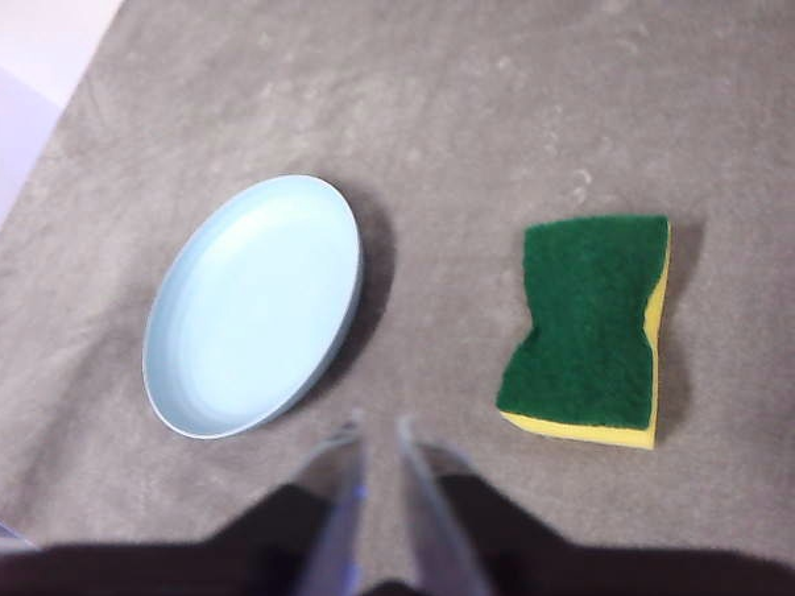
Prompt: With the camera turning rightward, would whatever is at the centre of the current view leave the shot earlier or later than the sponge?
Response: earlier

Prompt: Suppose a toy car drives from the sponge straight to the photo's left side. Does it have to cross the middle of the photo?
Response: yes

